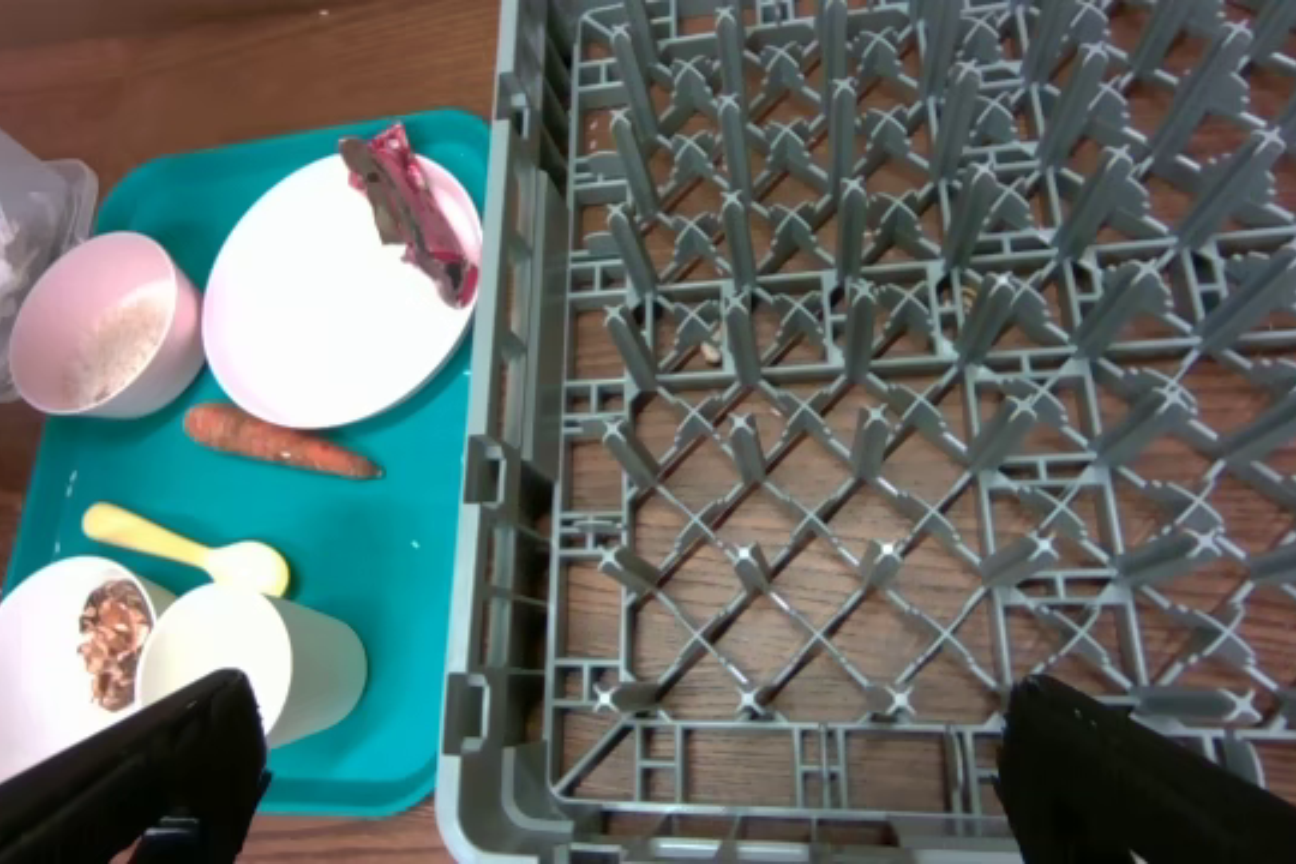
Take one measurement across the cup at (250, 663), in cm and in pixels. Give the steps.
Actual span ~ 9.9 cm
Edge pixels: (153, 629), (357, 701)
Apparent span = sqrt((357 - 153)**2 + (701 - 629)**2) = 216 px
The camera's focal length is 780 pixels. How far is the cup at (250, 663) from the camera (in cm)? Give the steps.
Depth = focal length * actual span / apparent span = 780 * 9.9 / 216 = 35.8 cm
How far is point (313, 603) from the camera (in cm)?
42.5
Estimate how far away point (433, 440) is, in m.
0.44
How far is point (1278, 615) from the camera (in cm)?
32.1
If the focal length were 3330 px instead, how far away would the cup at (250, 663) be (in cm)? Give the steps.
Depth = focal length * actual span / apparent span = 3330 * 9.9 / 216 = 152.6 cm
